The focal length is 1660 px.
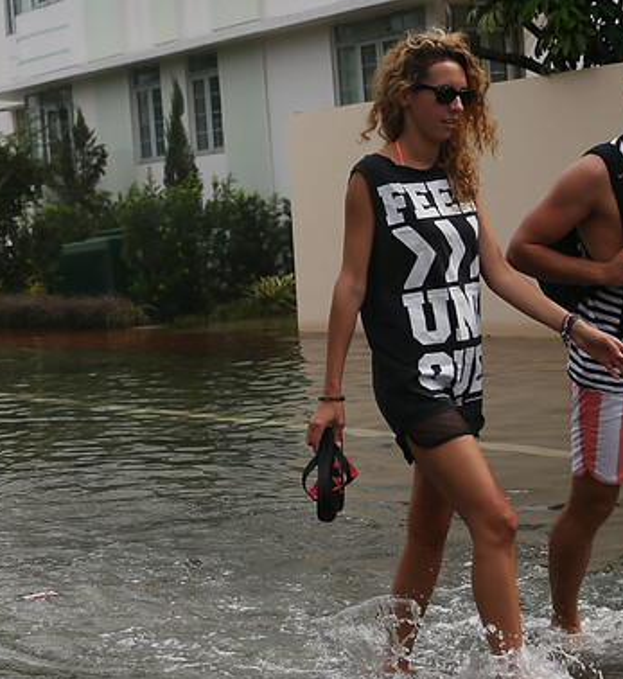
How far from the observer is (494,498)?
4558 millimetres

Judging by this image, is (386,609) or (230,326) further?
(230,326)

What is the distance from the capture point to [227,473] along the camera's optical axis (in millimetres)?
9646

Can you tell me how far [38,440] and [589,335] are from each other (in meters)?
7.47

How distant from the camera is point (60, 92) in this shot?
110ft

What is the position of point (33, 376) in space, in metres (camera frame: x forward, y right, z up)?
(17.35, -2.86, -0.38)

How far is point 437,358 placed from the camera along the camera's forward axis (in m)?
4.67

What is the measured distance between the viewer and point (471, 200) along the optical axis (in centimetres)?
491

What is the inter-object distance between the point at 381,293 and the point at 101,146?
27.3 metres

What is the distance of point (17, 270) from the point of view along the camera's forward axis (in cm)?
3078

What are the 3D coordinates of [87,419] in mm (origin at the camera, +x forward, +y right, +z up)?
(12962, -1727, -614)

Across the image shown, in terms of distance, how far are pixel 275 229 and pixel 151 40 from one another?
6.16 m

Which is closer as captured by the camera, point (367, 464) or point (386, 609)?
point (386, 609)

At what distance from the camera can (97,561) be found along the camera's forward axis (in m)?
7.22

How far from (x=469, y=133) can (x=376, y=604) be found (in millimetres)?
1801

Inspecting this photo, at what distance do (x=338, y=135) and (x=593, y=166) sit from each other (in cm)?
1508

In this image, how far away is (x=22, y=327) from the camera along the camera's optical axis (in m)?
26.0

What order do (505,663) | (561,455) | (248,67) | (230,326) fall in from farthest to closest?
(248,67)
(230,326)
(561,455)
(505,663)

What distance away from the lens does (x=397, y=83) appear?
484 centimetres

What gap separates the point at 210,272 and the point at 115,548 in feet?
57.3

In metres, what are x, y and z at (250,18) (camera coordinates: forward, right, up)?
(26.87, -0.99, 5.20)

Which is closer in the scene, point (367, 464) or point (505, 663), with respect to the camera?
point (505, 663)

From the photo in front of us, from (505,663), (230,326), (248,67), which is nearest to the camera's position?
(505,663)
